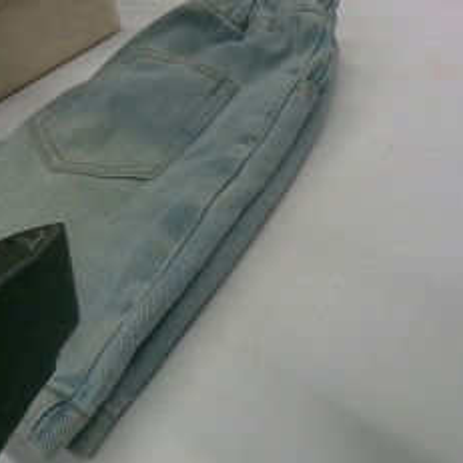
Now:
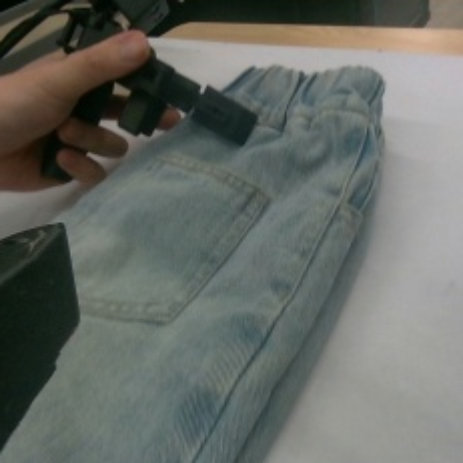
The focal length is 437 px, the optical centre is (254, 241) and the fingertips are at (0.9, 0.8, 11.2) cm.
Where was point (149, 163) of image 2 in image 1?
[123, 57]
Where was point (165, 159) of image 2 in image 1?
[138, 52]
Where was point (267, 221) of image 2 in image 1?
[236, 102]
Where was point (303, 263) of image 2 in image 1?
[267, 122]
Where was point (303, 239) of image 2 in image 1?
[267, 105]
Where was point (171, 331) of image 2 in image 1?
[153, 184]
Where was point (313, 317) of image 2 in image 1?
[278, 161]
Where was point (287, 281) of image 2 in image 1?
[253, 135]
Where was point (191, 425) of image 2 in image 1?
[171, 240]
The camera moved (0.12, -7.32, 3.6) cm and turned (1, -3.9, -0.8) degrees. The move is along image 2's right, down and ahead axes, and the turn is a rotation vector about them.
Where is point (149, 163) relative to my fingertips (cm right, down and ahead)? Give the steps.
Same point in image 1: (123, 57)
Lens distortion: small
Without the rotation = (123, 57) rotated by (-1, 3.9, 0.8) degrees = (158, 67)
Shift in y = 67 - 163 = -96 px
Pixels from centre = 67 - 241 = -174 px
Depth = (focal length * move down - pixels from centre * move ahead) / shift = (437 * (-7.32) - (-174) * 3.6) / (-96) = (-3198.84 - (-626.4)) / (-96) = -2572.44 / (-96) = 26.8 cm
Right of the camera = (x - centre x) * depth / focal length = (149 - 254) * 26.8 / 437 = -6.4 cm
Down from the camera = (y - centre y) * depth / focal length = (163 - 241) * 26.8 / 437 = -4.8 cm
From the fingertips = (right, down, depth) - fingertips = (-6.4, -4.8, 26.8) - (0.9, 0.8, 11.2) = (-7.3, -5.6, 15.6) cm
If I closed now, would that point be between the fingertips? no
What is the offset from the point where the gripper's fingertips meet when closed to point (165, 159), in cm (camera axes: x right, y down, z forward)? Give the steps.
Same point in image 1: (138, 52)
Lens distortion: small
Without the rotation = (138, 52) rotated by (-1, 3.9, 0.8) degrees = (173, 62)
Shift in y = 62 - 159 = -97 px
Pixels from centre = 62 - 241 = -179 px
Depth = (focal length * move down - pixels from centre * move ahead) / shift = (437 * (-7.32) - (-179) * 3.6) / (-97) = (-3198.84 - (-644.4)) / (-97) = -2554.44 / (-97) = 26.3 cm
Right of the camera = (x - centre x) * depth / focal length = (165 - 254) * 26.3 / 437 = -5.4 cm
Down from the camera = (y - centre y) * depth / focal length = (159 - 241) * 26.3 / 437 = -4.9 cm
From the fingertips = (right, down, depth) - fingertips = (-5.4, -4.9, 26.3) - (0.9, 0.8, 11.2) = (-6.3, -5.7, 15.1) cm
If I closed now, would that point be between the fingertips? no
